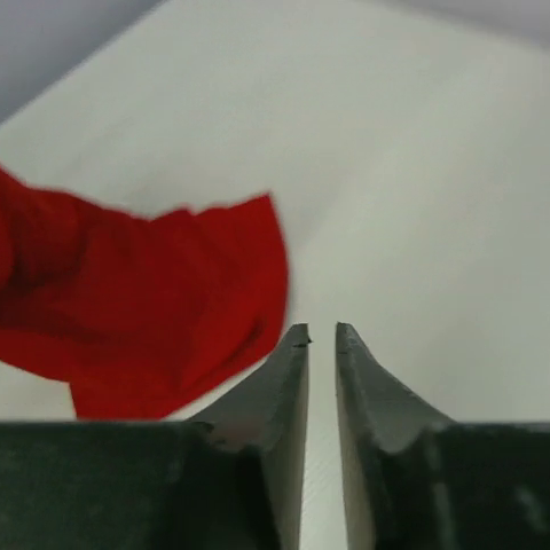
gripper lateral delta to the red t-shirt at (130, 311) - left by 17.7 centimeters
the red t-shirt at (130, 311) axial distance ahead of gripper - 17.8 centimeters
